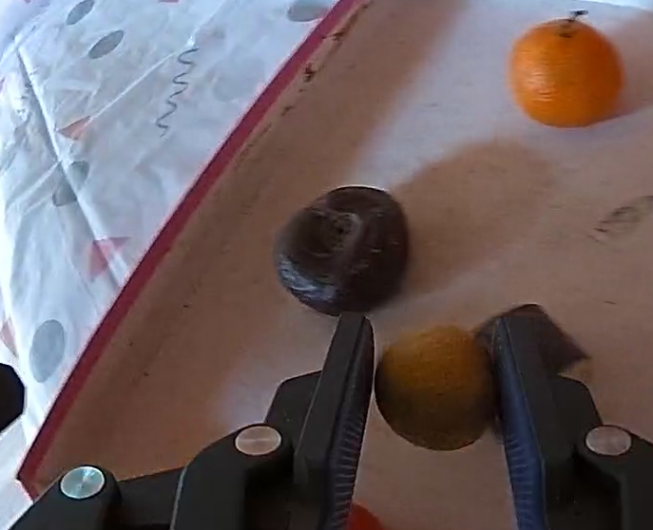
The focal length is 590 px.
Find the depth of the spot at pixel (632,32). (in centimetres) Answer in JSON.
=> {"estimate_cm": 20.0}
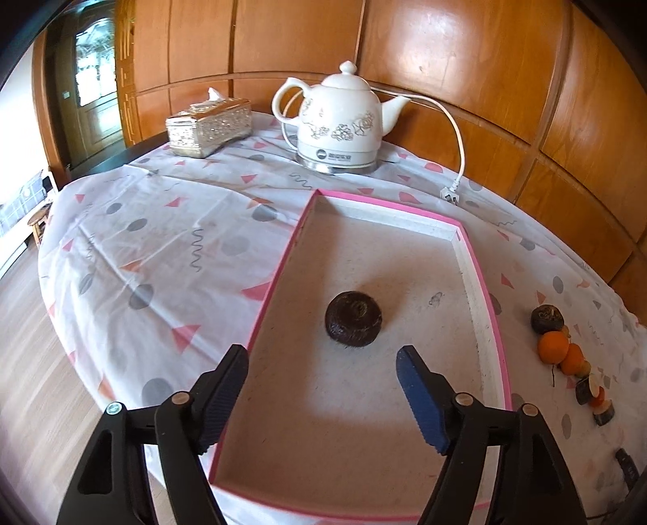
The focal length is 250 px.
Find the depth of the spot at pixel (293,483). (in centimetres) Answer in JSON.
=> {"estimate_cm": 11.3}
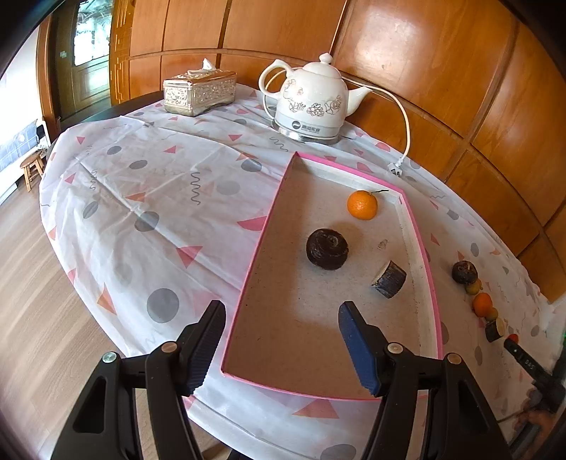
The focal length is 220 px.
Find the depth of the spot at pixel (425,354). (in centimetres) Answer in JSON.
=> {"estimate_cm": 16.0}
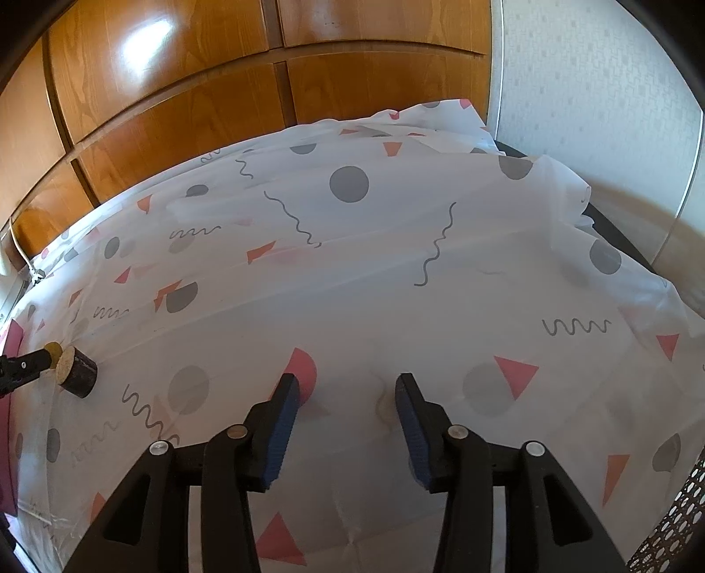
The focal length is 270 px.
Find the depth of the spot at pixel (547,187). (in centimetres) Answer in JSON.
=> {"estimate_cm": 15.4}
